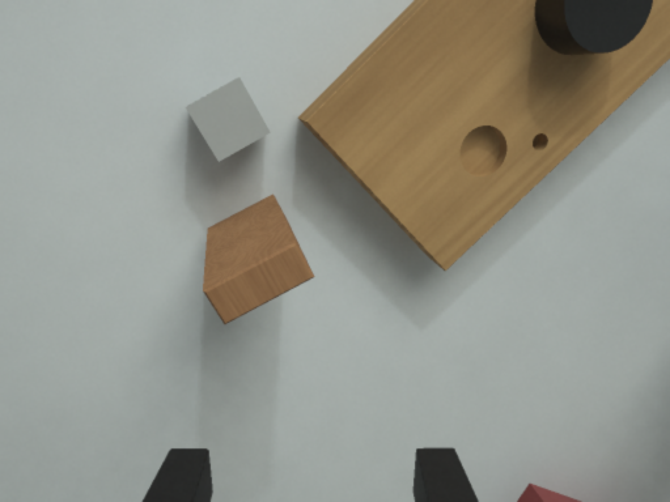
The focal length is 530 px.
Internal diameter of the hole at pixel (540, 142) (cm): 0.8
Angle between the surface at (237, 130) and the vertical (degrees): 90
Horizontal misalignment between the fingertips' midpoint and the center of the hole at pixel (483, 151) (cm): 10.5
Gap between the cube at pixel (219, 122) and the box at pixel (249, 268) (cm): 2.6
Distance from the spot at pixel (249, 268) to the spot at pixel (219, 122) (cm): 6.7
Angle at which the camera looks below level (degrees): 68
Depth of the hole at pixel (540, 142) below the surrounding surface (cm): 0.7
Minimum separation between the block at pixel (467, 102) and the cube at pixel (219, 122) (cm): 1.4
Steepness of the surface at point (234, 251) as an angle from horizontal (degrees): 90
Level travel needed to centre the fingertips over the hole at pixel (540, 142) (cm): 13.1
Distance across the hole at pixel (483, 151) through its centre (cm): 2.2
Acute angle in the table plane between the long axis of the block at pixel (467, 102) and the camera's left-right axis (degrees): 43
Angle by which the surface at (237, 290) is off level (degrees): 0
